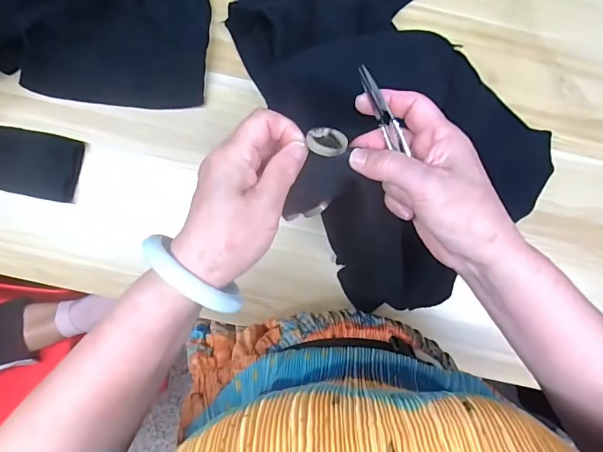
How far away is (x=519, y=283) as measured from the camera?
250 mm

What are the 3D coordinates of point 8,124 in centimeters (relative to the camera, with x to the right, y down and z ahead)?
(-36.5, -12.6, 53.1)

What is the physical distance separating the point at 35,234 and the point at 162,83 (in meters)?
0.25

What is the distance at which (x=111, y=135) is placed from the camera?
1.819ft

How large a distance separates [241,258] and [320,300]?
12.96 inches

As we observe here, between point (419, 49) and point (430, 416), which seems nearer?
point (430, 416)

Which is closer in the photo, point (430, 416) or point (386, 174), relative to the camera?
point (430, 416)

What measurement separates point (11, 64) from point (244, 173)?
44.6 cm

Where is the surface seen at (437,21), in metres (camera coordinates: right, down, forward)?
(0.176, -0.263, 0.549)

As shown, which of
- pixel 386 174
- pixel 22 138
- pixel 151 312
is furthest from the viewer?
pixel 22 138

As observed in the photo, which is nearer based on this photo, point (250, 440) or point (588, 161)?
point (250, 440)

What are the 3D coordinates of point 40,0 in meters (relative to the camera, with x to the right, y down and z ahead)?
(-0.287, -0.249, 0.470)

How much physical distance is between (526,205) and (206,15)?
0.46 metres

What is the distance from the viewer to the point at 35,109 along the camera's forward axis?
0.54 metres

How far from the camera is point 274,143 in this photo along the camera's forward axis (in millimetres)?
273

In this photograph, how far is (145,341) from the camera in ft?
0.78

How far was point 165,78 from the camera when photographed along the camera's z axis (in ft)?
1.71

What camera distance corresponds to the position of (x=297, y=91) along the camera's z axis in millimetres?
461

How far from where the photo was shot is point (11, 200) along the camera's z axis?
541 mm

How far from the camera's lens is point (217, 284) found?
0.24 m

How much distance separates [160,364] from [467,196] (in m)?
0.21

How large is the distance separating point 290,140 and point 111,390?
18.0 centimetres

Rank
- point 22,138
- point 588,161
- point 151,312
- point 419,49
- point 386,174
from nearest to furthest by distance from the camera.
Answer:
point 151,312, point 386,174, point 419,49, point 22,138, point 588,161
